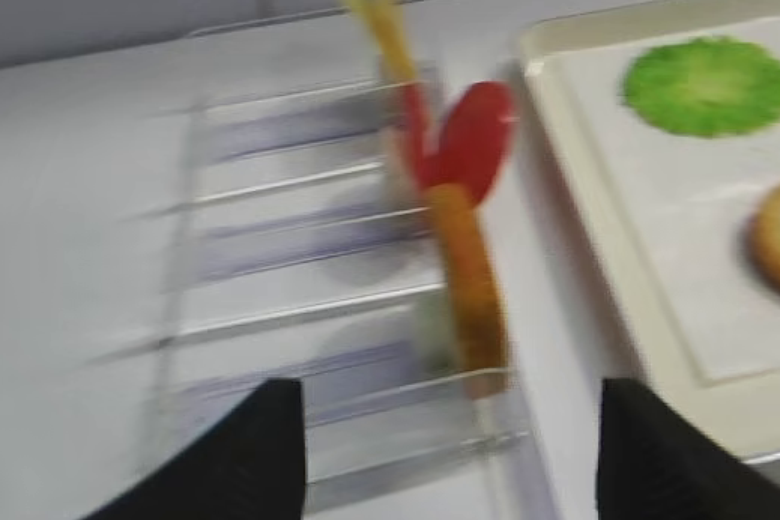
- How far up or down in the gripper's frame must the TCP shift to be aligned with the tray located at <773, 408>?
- 118 mm down.
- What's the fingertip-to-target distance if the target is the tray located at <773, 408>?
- 268 mm.
